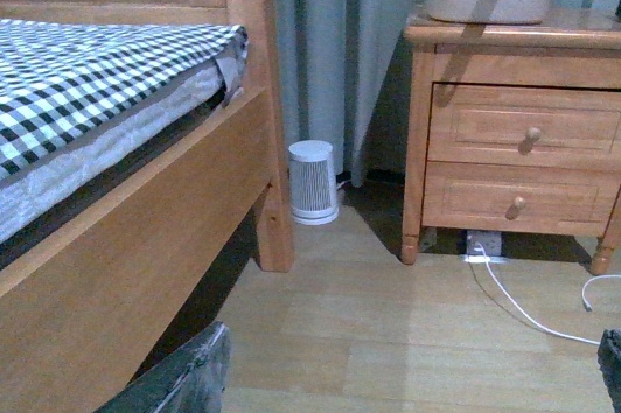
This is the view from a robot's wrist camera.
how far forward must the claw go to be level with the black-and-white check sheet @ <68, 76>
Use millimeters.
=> 338 millimeters
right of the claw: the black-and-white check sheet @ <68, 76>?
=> no
